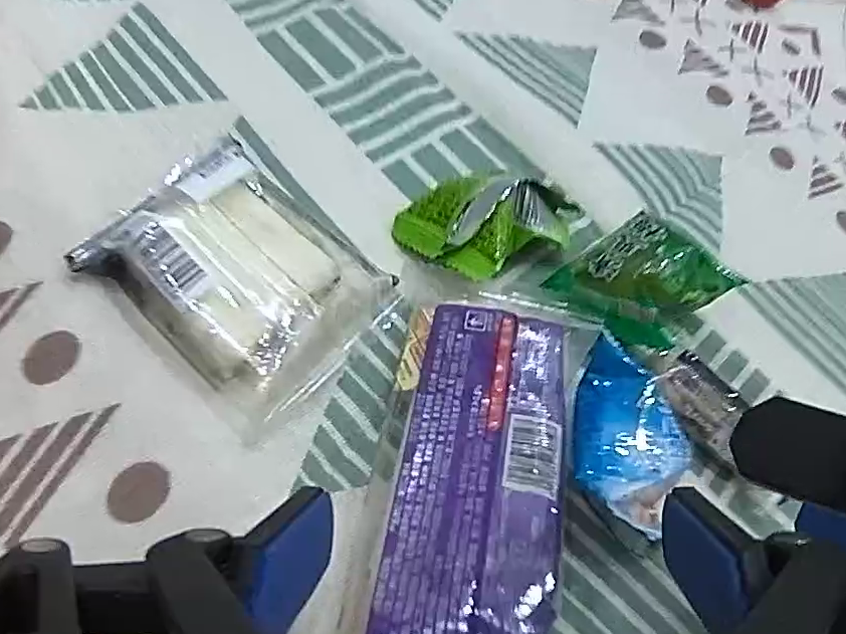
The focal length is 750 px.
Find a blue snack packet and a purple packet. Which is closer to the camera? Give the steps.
Blue snack packet: pixel (629, 442), depth ≈ 20.1 cm
Purple packet: pixel (467, 570), depth ≈ 16.4 cm
Depths: 16.4 < 20.1
Answer: purple packet
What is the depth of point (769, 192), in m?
0.338
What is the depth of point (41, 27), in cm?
23.9
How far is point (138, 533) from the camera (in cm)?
16.4
